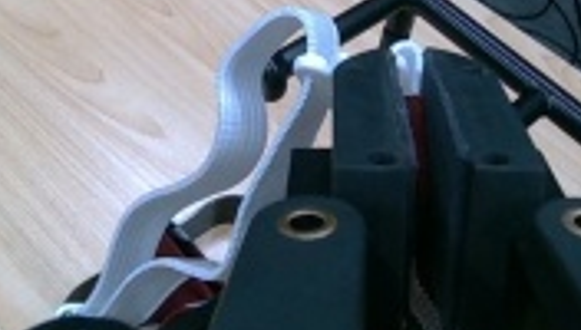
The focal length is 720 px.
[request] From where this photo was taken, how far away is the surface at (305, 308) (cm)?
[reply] 6.2
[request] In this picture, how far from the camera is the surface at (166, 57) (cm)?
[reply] 40.9
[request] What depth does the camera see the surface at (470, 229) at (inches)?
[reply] 3.1
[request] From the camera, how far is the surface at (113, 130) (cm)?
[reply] 37.5
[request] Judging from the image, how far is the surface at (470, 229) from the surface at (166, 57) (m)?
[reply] 0.349
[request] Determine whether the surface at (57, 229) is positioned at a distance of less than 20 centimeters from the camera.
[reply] no
